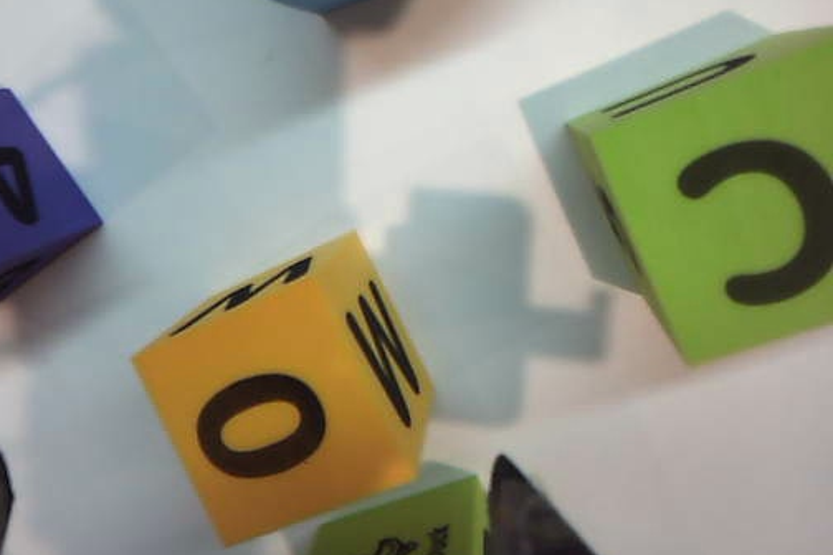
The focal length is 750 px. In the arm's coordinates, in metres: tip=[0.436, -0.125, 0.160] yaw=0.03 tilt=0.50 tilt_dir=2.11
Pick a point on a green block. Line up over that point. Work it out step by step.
Green block: pixel (709, 164)
Spot straight below the gripper: (366, 326)
Error right in the image: about 0.065 m
Error up in the image: about 0.040 m
Image right, in the arm's axes = (cos(yaw), sin(yaw)) = (cos(0.03), sin(0.03)) = (1.000, 0.030)
Image up, in the arm's axes = (-sin(yaw), cos(yaw)) = (-0.030, 1.000)
Move = error right * image right + error up * image up = 0.065 * (1.000, 0.030) + 0.040 * (-0.030, 1.000) = (0.064, 0.042) m
Goal = tip + move = (0.436, -0.125) + (0.064, 0.042) = (0.500, -0.083) m
Distance to move = sqrt(0.064^2 + 0.042^2) = 0.077 m
Lined up already (within 0.02 m)? 0.077 >= 0.02, so no
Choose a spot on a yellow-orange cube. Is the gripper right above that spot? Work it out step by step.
Yellow-orange cube: pixel (291, 390)
Spot straight below the gripper: (366, 326)
Error right in the image: about -0.014 m
Error up in the image: about -0.014 m
Image right, in the arm's axes = (cos(yaw), sin(yaw)) = (cos(0.03), sin(0.03)) = (1.000, 0.030)
Image up, in the arm's axes = (-sin(yaw), cos(yaw)) = (-0.030, 1.000)
Move = error right * image right + error up * image up = -0.014 * (1.000, 0.030) + (-0.014) * (-0.030, 1.000) = (-0.014, -0.014) m
Goal = tip + move = (0.436, -0.125) + (-0.014, -0.014) = (0.422, -0.139) m
Distance to move = sqrt((-0.014)^2 + (-0.014)^2) = 0.01980 m
Lined up (within 0.02 m)? 0.01980 < 0.02, so yes
